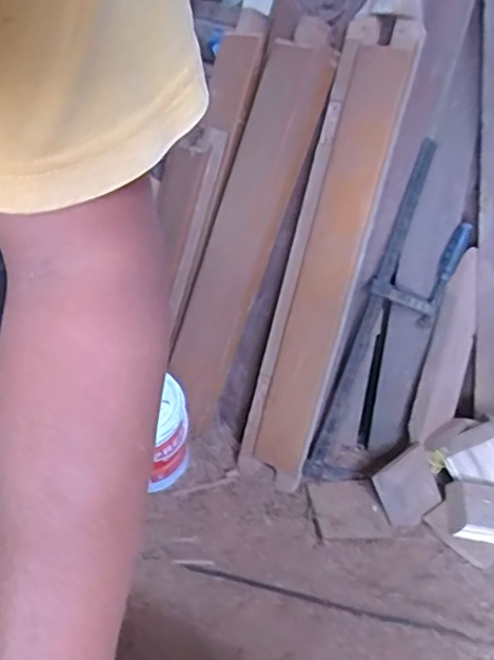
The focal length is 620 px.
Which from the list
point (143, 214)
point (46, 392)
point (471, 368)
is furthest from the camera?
point (471, 368)

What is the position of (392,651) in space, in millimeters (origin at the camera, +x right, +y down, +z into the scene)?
(242, 533, 1010)

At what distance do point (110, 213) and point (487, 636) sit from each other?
1.030 m

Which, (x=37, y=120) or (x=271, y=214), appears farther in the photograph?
(x=271, y=214)

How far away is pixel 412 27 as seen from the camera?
1.141m

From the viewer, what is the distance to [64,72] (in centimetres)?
22.7

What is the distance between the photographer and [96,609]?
0.834 ft

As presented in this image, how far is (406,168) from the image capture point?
3.968 ft

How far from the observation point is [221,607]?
1.071m

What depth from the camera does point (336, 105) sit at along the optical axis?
1.169 metres

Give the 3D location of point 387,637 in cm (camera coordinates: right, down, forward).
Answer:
(23.7, 51.8, 102.7)

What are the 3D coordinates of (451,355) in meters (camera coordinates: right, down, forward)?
(0.437, 0.056, 1.345)

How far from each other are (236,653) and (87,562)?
87.5cm

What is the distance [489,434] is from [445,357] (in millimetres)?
191

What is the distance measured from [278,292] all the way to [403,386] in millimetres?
336

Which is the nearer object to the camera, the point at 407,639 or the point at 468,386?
the point at 407,639

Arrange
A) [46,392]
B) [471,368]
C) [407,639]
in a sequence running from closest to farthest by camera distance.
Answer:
1. [46,392]
2. [407,639]
3. [471,368]

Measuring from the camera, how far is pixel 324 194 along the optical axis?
118.8cm

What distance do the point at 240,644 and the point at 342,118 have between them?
942 mm

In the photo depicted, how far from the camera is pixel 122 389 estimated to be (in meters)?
0.275

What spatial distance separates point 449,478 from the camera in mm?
1303

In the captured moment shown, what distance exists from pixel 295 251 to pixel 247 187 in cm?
17.7

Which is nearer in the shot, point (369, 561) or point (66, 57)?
point (66, 57)
